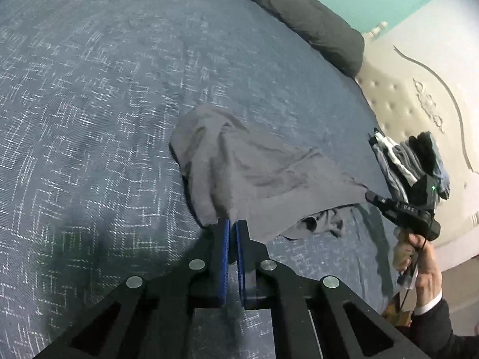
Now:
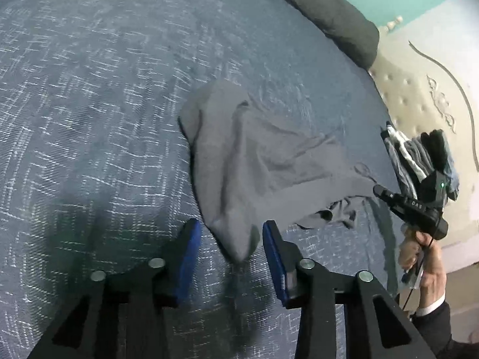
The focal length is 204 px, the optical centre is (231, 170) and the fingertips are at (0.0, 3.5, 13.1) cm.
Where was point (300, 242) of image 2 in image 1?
[287, 252]
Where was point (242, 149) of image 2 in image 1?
[230, 169]
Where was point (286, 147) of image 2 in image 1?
[272, 163]
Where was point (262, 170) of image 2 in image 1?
[250, 187]
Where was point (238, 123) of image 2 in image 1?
[224, 145]
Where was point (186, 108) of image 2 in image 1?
[176, 134]
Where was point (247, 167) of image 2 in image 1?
[236, 184]
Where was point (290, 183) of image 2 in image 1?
[278, 196]
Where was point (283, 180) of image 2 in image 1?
[271, 194]
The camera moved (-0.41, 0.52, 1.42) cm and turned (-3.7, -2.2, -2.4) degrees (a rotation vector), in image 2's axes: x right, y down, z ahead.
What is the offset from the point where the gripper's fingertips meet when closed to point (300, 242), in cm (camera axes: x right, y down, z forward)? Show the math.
In image 1: (287, 252)
Lens distortion: small
With the camera's turn undone = (287, 252) rotated by (3.7, 2.2, 2.4) degrees = (291, 240)
Disparity in x = 291 - 300 = -9 px, too small to triangulate
Depth by eye ≈ 16.9 cm
Right of the camera ≈ 6.3 cm
Down from the camera ≈ 6.5 cm
From the fingertips = (right, down, depth) - fingertips = (6.3, 6.5, 16.9) - (0.0, 3.5, 13.1) = (6.3, 3.0, 3.8) cm
Would closing now pinch that exact spot? no
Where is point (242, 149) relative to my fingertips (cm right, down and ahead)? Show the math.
In image 1: (230, 169)
Lens distortion: small
With the camera's turn undone = (230, 169) rotated by (3.7, 2.2, 2.4) degrees = (238, 156)
Disparity in y = 156 - 149 = 7 px, too small to triangulate
Depth by eye ≈ 15.2 cm
Right of the camera = (x - centre x) * depth / focal length = (242 - 231) * 15.2 / 204 = 0.8 cm
Down from the camera = (y - centre y) * depth / focal length = (149 - 170) * 15.2 / 204 = -1.6 cm
From the fingertips = (right, down, depth) - fingertips = (0.8, -1.6, 15.2) - (0.0, 3.5, 13.1) = (0.8, -5.1, 2.1) cm
Would closing now pinch that exact spot? no
